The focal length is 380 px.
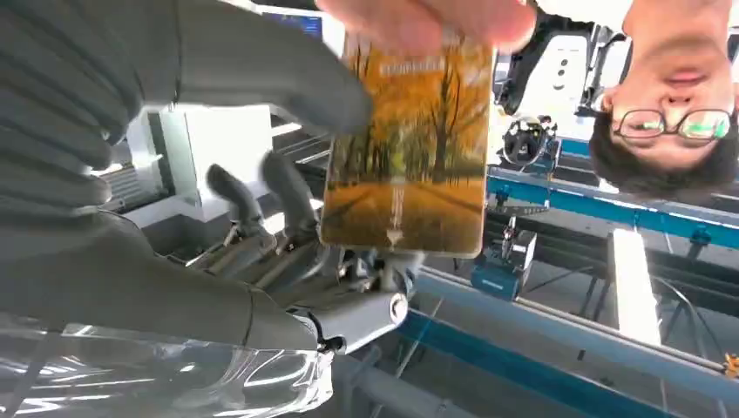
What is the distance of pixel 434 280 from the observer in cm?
249.1

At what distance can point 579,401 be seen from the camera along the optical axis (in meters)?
1.840

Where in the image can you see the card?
(410, 148)

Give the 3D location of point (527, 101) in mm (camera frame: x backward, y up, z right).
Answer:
(-1714, 506, 722)

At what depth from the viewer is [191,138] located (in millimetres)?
3098

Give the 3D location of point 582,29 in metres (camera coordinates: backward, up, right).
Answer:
(-1.618, 0.795, 0.924)

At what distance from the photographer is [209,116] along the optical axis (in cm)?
319.8

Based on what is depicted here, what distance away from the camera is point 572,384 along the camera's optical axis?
6.052ft

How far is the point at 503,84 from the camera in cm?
181.3

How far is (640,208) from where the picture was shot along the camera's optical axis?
3.953 meters

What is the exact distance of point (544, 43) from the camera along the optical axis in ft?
5.281
